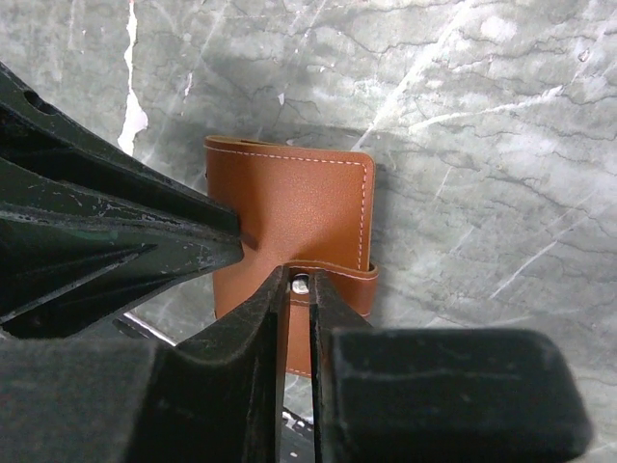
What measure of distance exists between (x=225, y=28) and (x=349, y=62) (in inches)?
2.22

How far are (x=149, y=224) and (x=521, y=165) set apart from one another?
4.89 inches

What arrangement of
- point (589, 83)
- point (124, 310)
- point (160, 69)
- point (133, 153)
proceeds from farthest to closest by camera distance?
point (133, 153), point (160, 69), point (124, 310), point (589, 83)

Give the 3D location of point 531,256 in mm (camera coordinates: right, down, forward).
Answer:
(77, 10, 134)

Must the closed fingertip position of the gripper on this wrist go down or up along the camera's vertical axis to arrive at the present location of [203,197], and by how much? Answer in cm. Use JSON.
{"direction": "up", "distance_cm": 2.9}

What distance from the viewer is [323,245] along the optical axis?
0.150 meters

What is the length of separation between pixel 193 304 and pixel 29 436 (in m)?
0.201

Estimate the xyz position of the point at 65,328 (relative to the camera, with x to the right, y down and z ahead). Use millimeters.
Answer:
(-88, 35, 131)

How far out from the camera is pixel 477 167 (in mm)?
132

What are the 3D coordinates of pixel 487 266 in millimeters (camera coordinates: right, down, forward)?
(65, 14, 142)

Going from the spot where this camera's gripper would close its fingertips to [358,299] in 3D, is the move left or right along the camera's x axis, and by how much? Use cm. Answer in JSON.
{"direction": "right", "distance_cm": 2.0}

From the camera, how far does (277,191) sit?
148mm

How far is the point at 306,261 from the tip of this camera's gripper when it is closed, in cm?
0.6

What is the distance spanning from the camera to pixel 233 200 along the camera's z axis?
6.27 inches

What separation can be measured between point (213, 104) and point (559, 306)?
161 millimetres

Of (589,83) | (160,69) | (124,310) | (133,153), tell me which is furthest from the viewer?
(133,153)

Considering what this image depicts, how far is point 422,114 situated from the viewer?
0.134 meters

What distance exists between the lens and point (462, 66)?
124mm

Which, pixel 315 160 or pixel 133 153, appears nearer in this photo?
pixel 315 160

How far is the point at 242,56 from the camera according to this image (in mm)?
155

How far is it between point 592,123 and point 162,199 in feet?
0.479

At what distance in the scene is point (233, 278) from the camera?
0.570 feet

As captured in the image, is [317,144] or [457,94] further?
[317,144]

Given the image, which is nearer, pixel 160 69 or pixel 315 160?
pixel 315 160

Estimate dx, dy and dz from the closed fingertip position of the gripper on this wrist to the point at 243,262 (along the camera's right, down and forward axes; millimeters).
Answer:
(-29, -2, 18)

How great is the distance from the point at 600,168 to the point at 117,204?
15.1 cm

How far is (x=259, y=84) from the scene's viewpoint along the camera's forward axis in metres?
0.156
